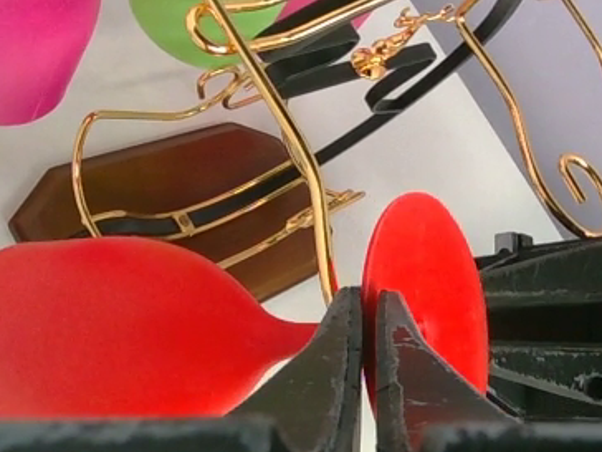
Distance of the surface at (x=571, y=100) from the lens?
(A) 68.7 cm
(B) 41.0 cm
A
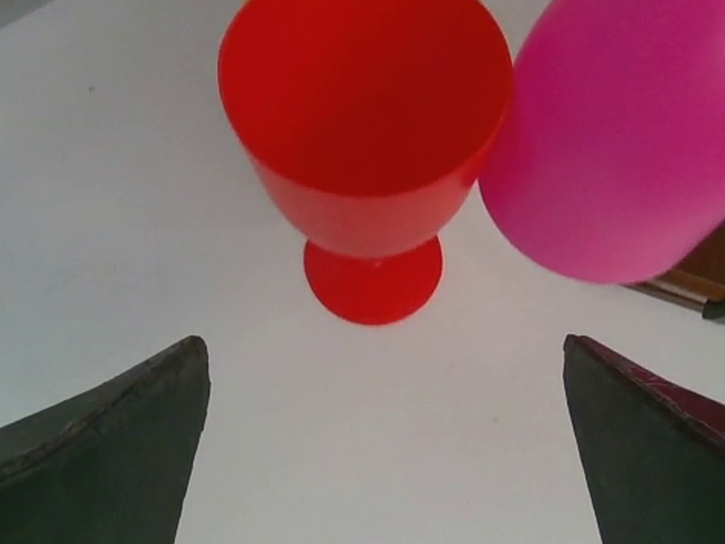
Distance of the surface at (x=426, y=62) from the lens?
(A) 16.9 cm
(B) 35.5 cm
A
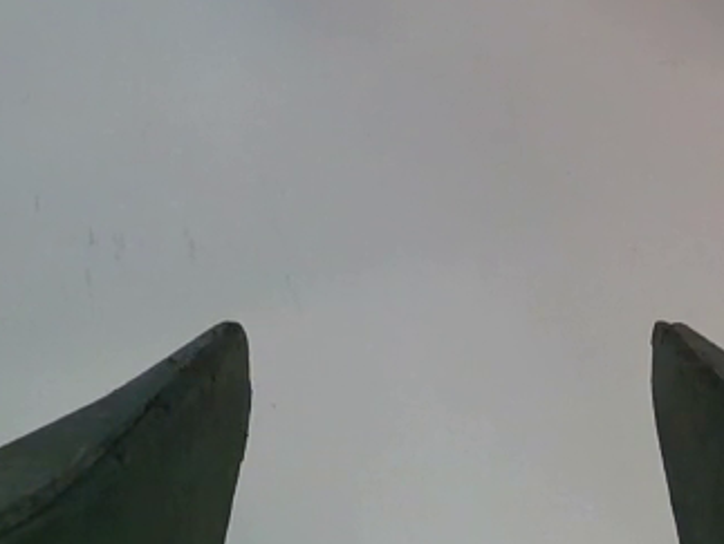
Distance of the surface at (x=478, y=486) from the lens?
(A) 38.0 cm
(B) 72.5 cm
A
